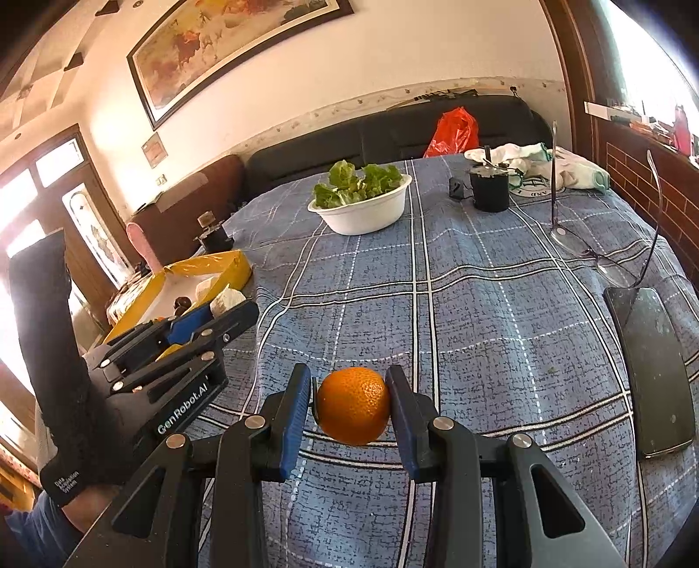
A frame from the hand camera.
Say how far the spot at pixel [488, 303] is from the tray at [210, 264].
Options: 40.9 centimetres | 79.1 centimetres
40.9 centimetres
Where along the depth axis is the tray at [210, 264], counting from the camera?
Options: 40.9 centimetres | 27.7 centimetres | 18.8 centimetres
40.9 centimetres
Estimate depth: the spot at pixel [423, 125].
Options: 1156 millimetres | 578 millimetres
1156 millimetres
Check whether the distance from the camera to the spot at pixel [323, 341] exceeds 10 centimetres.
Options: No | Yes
Yes
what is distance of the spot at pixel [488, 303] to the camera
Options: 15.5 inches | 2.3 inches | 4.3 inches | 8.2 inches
8.2 inches
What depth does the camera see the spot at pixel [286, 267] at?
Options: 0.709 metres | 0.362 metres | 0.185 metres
0.362 metres
